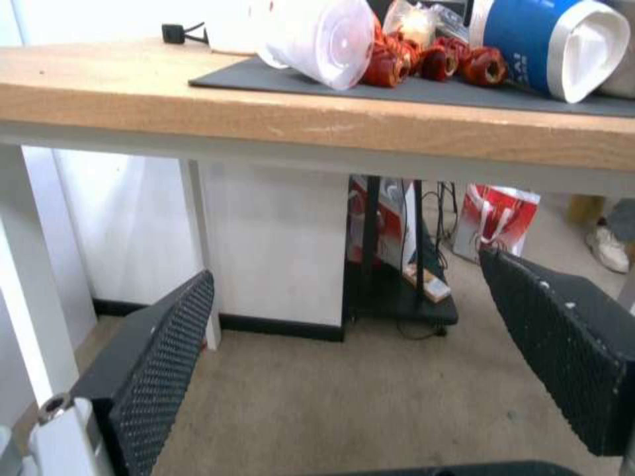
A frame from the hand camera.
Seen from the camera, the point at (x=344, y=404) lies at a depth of 94 cm.
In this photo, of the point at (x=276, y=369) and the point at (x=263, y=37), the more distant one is the point at (x=276, y=369).
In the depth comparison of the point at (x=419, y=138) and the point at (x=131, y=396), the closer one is the point at (x=131, y=396).
